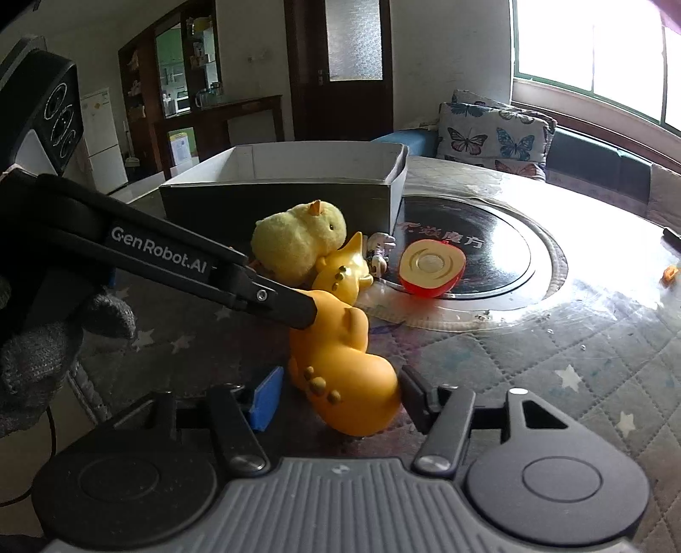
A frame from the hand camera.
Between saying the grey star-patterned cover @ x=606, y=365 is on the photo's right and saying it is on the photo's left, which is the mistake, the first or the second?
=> The second.
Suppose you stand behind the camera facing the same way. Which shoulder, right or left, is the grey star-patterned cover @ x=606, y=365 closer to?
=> Right.
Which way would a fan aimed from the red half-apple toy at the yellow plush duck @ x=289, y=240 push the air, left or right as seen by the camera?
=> Left.
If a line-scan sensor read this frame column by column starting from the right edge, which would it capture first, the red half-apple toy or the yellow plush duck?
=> The red half-apple toy.
